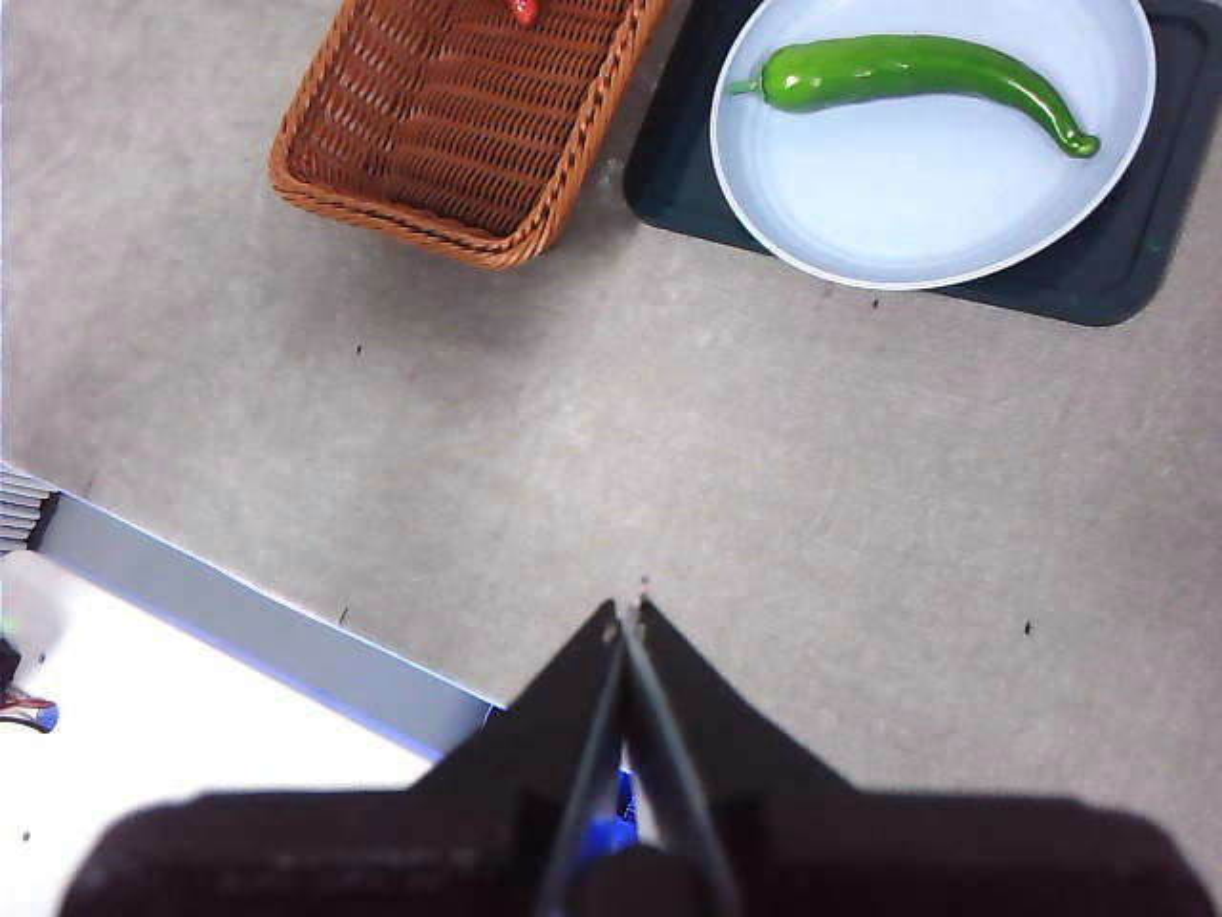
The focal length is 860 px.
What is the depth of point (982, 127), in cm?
41.9
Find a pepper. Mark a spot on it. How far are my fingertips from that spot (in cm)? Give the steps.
Where the fingertips would meet: pixel (633, 662), depth ≈ 12.3 cm
Pepper: pixel (927, 71), depth ≈ 40.8 cm
Ahead = object depth - fingertip depth = 40.8 - 12.3 = 28.5 cm
Right of the fingertips ≈ 14.1 cm
Down from the fingertips ≈ -21.1 cm
Distance = √(ahead² + right² + down²) = √(28.5² + 14.1² + (-21.1)²) = 38.2 cm
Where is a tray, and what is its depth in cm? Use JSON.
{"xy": [1089, 287], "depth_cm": 38.8}
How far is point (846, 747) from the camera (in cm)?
38.1
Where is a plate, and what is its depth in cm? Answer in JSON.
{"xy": [955, 213], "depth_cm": 41.3}
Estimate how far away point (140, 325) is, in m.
0.58
